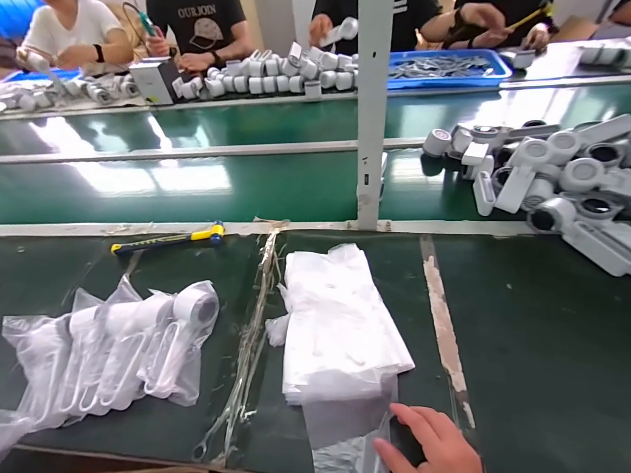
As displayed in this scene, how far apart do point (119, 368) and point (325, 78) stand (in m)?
1.096

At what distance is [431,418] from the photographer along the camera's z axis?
0.348 meters

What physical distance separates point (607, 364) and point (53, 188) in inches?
92.34

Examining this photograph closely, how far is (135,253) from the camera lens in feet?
2.092

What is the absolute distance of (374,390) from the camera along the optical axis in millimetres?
383

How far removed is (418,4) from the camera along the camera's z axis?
130.3cm

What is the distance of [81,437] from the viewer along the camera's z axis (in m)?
0.408

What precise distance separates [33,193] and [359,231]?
189.0 cm

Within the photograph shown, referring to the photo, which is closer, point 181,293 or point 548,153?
point 181,293

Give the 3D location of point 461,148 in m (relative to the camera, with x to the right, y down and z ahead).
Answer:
(0.340, -0.205, 0.669)

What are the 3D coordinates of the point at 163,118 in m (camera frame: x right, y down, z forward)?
(-0.635, -0.490, 1.196)

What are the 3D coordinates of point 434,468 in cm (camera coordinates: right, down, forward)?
(13.0, 25.3, 31.2)

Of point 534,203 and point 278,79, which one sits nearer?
point 534,203

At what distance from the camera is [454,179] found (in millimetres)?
794

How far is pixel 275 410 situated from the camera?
41.0cm

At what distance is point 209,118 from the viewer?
182.5cm

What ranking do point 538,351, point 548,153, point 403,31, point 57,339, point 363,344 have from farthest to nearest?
point 403,31, point 538,351, point 548,153, point 57,339, point 363,344

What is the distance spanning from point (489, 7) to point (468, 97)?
298 millimetres

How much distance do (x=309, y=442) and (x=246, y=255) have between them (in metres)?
0.352

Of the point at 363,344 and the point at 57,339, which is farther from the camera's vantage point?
the point at 57,339

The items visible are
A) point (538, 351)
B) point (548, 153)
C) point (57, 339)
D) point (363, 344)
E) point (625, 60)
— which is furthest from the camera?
point (625, 60)

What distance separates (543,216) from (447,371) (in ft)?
1.145

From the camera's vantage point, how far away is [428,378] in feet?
1.360
